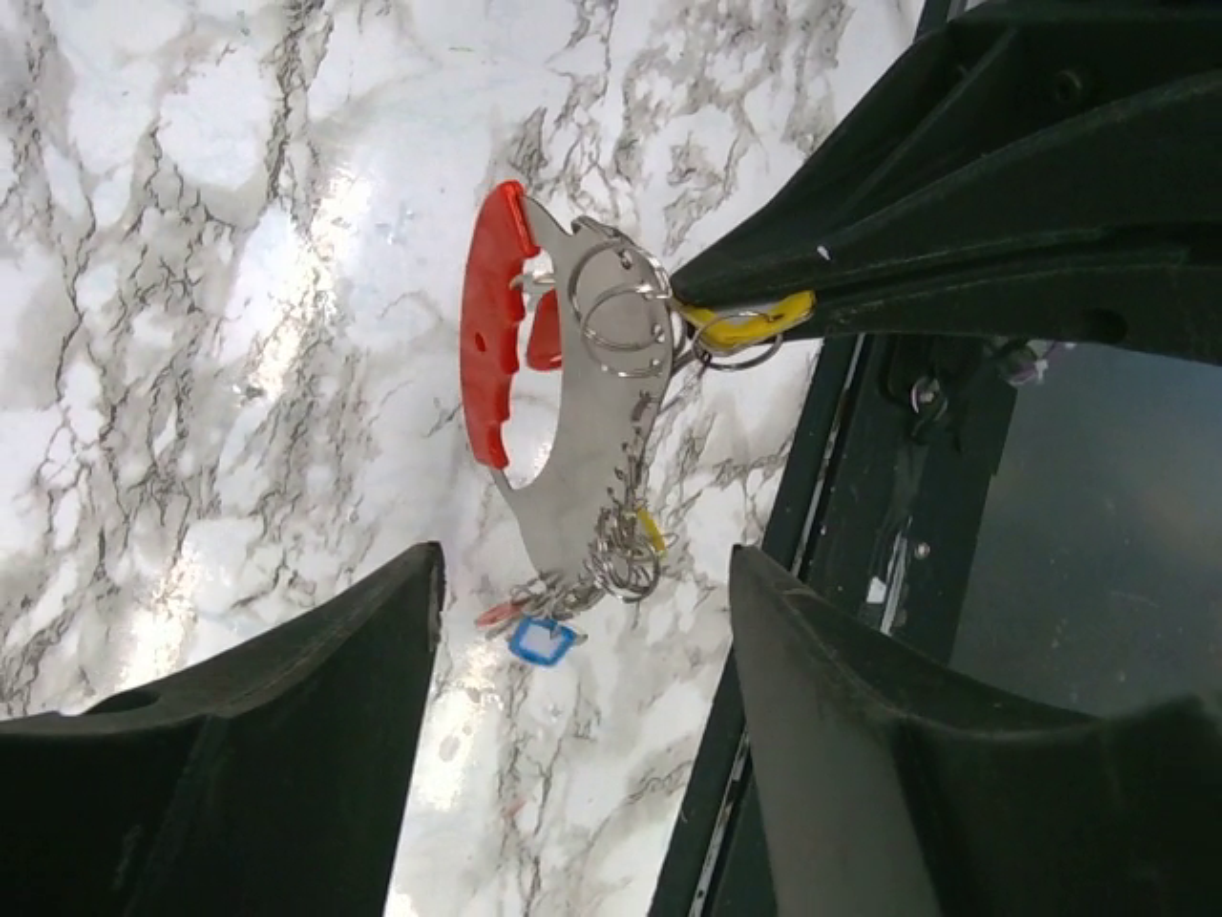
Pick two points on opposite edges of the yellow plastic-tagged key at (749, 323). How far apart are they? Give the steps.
Real span ~ 2.1 cm
Edges: (700, 330), (806, 317)
Span in pixels = sqrt((806 - 700)**2 + (330 - 317)**2) = 107 px
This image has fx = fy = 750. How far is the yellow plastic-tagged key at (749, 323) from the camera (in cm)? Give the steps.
Depth = focal length * real span / span in pixels = 750 * 2.1 / 107 = 14.7 cm
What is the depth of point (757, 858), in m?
0.419
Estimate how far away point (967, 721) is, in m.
0.065
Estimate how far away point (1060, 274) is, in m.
0.120
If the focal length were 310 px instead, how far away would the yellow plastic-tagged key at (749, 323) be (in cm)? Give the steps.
Depth = focal length * real span / span in pixels = 310 * 2.1 / 107 = 6.1 cm
